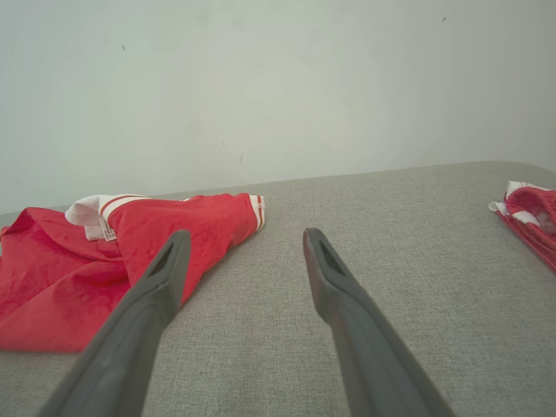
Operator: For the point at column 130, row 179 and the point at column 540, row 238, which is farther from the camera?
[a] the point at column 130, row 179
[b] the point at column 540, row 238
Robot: a
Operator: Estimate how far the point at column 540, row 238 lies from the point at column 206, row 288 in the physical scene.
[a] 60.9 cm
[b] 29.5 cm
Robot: b
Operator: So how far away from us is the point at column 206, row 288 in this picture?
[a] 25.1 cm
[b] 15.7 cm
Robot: a
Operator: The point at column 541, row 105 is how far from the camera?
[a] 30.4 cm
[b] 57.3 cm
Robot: b
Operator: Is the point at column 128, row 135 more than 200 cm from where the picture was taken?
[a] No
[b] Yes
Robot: a
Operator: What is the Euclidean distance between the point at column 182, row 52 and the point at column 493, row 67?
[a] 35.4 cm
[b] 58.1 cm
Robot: b
